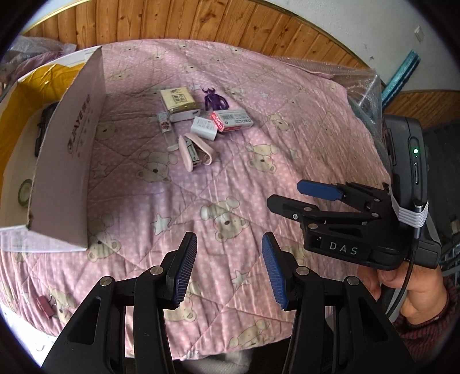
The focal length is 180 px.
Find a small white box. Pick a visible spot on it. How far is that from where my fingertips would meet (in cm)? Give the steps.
Where the fingertips would meet: at (227, 237), depth ≈ 13.1 cm
Small white box: at (205, 128), depth ≈ 27.0 cm
Ahead = object depth - fingertip depth = 27.0 - 13.1 = 13.9 cm
Right of the fingertips ≈ -3.6 cm
Down from the fingertips ≈ -13.5 cm
Total distance = sqrt(ahead^2 + right^2 + down^2) = sqrt(13.9^2 + (-3.6)^2 + (-13.5)^2) = 19.7 cm
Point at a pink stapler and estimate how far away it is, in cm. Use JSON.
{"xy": [191, 153], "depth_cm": 24.7}
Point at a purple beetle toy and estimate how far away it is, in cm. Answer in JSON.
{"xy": [214, 99], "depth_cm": 31.5}
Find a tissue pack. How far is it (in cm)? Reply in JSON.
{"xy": [178, 100], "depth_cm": 27.2}
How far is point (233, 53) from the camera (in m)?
0.468
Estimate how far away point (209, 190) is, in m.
0.250
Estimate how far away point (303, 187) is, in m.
0.209
